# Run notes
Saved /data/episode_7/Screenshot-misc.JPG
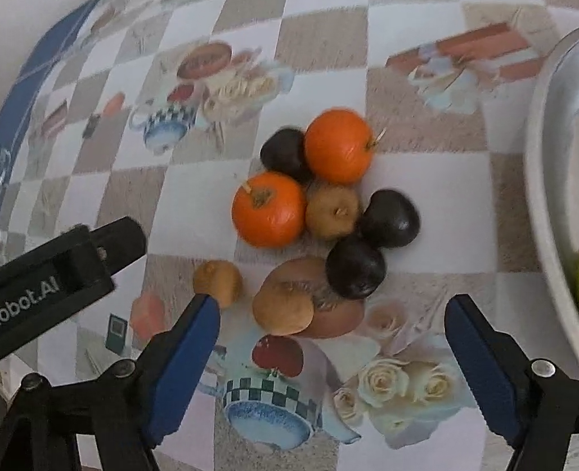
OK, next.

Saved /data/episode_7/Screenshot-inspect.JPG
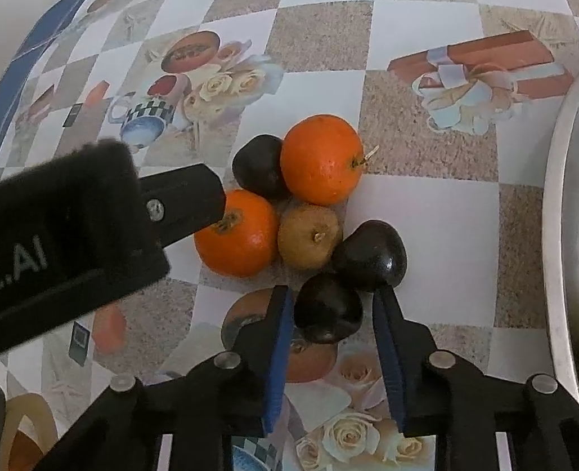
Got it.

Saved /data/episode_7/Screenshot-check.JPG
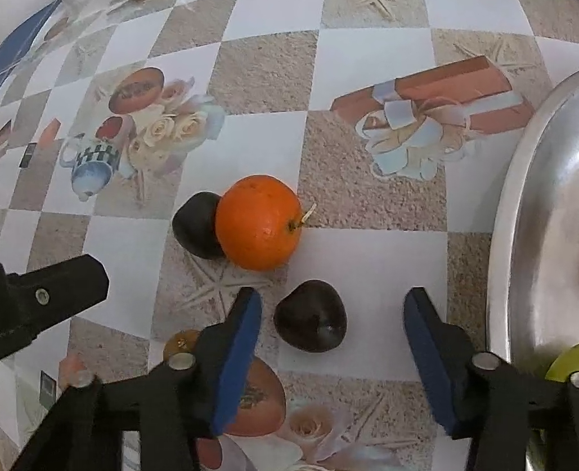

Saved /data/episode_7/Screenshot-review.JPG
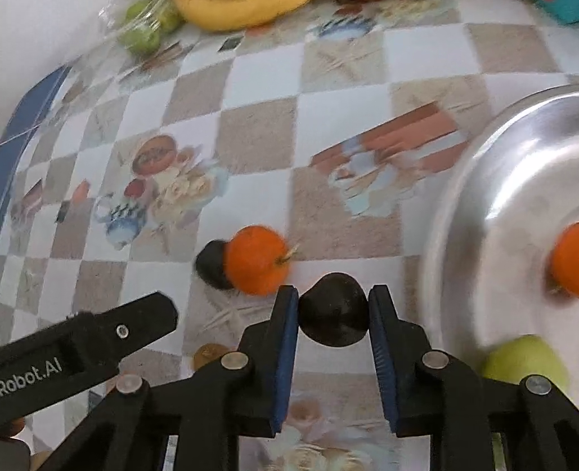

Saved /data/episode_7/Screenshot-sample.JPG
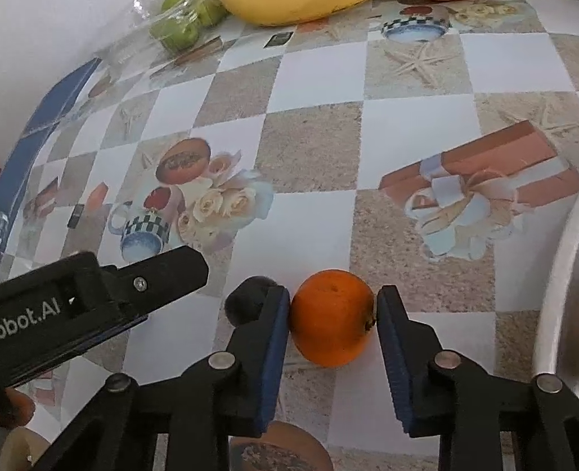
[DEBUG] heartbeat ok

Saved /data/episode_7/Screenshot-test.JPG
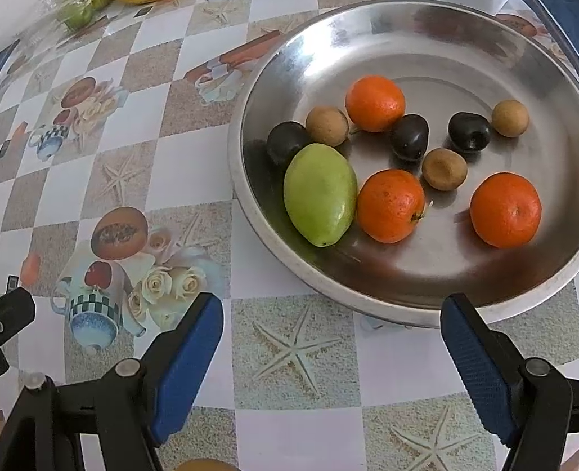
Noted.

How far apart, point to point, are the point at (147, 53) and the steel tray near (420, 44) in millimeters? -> 256 millimeters
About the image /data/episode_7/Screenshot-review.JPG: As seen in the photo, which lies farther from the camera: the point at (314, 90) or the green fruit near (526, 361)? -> the point at (314, 90)
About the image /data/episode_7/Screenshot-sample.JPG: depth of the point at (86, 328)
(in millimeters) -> 69 millimeters
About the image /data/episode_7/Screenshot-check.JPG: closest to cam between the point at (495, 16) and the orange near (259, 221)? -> the orange near (259, 221)
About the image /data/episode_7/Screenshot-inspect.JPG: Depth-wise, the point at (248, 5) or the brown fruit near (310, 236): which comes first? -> the brown fruit near (310, 236)
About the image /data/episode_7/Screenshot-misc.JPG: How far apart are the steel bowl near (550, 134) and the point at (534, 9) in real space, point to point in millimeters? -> 123 millimeters
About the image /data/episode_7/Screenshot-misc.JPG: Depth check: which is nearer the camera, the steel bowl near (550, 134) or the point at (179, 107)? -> the steel bowl near (550, 134)
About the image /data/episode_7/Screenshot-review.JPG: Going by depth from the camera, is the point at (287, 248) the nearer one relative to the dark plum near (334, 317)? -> no
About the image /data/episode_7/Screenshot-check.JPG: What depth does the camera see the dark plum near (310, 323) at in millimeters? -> 119 millimeters
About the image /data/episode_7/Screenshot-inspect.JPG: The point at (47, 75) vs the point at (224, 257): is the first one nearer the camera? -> no
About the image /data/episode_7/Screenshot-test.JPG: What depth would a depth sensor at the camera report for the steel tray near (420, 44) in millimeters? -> 219 millimeters
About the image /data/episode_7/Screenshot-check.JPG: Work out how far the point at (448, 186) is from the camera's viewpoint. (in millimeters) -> 135 millimeters
